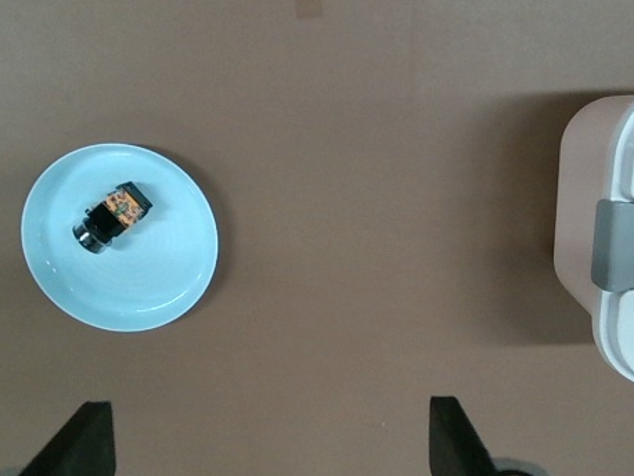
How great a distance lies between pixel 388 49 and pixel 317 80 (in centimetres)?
7.0

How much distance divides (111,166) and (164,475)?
0.34 meters

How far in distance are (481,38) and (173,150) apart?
0.988 feet

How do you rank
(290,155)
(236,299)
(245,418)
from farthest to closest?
1. (245,418)
2. (236,299)
3. (290,155)

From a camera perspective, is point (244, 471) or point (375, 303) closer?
point (375, 303)

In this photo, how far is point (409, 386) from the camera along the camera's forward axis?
57.5cm

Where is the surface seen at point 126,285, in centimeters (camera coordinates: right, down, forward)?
(-19.0, 4.7, 53.5)

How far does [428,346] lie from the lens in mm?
562

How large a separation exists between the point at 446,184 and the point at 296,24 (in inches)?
8.05

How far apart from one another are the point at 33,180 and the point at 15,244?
68mm

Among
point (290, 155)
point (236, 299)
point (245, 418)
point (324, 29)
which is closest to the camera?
point (324, 29)

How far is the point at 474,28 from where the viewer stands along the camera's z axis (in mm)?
474

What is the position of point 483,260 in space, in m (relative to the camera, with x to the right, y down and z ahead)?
(0.165, 0.022, 0.537)

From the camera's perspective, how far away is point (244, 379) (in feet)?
1.87

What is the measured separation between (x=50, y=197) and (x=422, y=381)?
41.7 cm

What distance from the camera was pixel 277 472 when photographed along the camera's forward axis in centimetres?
60.1

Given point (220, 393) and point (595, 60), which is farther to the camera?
point (220, 393)

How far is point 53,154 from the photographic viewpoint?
0.50m

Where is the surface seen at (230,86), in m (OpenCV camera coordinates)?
(-0.080, -0.140, 0.485)

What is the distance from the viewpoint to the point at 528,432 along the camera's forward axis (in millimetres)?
593

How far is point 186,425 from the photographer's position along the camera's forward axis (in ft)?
1.91

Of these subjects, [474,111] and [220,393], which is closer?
[474,111]

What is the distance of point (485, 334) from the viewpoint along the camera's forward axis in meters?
0.56
